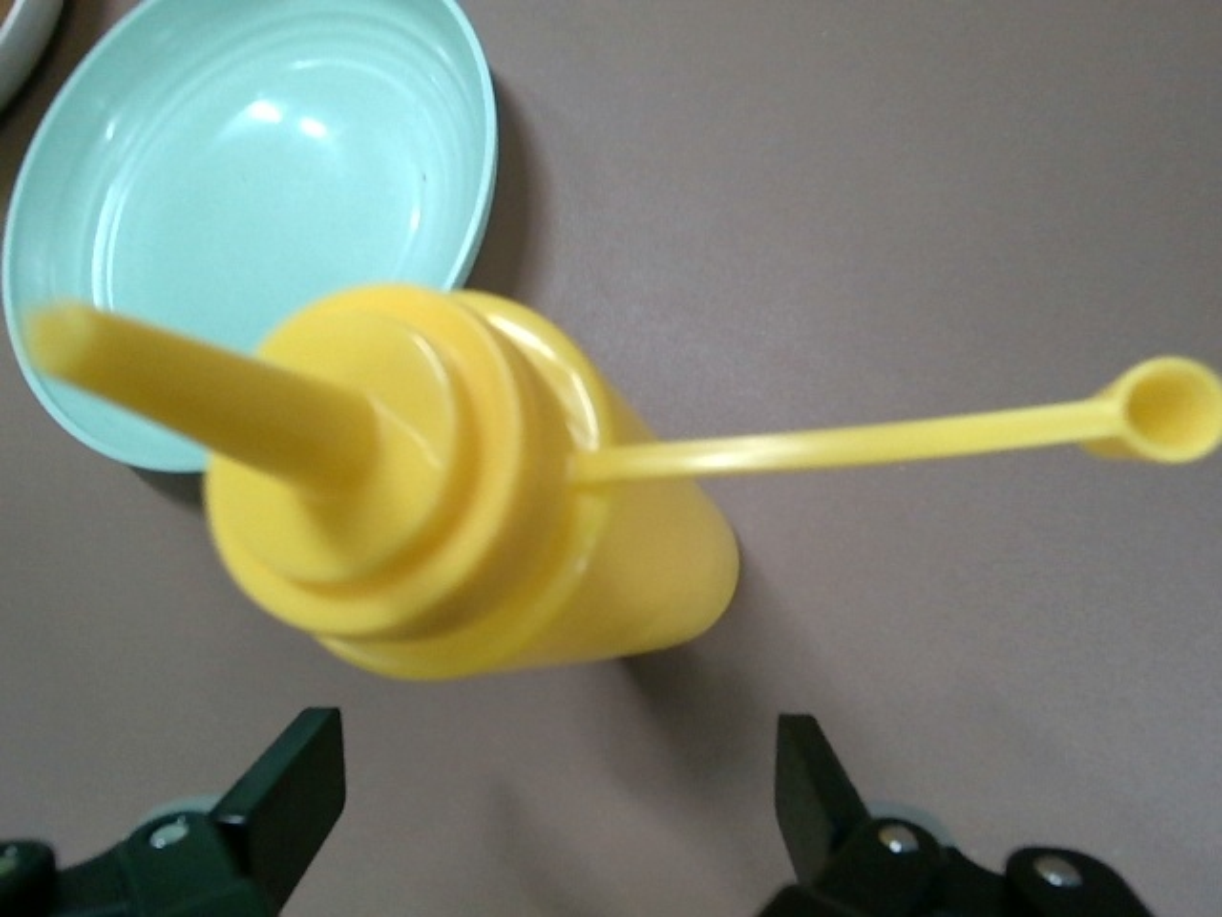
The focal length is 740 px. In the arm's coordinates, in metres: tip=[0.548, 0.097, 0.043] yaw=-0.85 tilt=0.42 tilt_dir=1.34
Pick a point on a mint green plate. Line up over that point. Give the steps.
Mint green plate: at (243, 161)
Spot straight below the gripper: (620, 707)
Error right in the image ≈ -0.145 m
Error up in the image ≈ 0.200 m
Image right, in the arm's axes = (cos(yaw), sin(yaw)) = (cos(-0.85), sin(-0.85)) = (0.660, -0.751)
Image up, in the arm's axes = (-sin(yaw), cos(yaw)) = (0.751, 0.660)
Move = error right × image right + error up × image up = -0.145 × (0.660, -0.751) + 0.200 × (0.751, 0.660) = (0.055, 0.241) m
New position = tip + move = (0.548, 0.097) + (0.055, 0.241) = (0.603, 0.338) m
Distance to move = √(0.055² + 0.241²) = 0.247 m
Lined up before the move (within 0.02 m)? 0.247 ≥ 0.02, so no
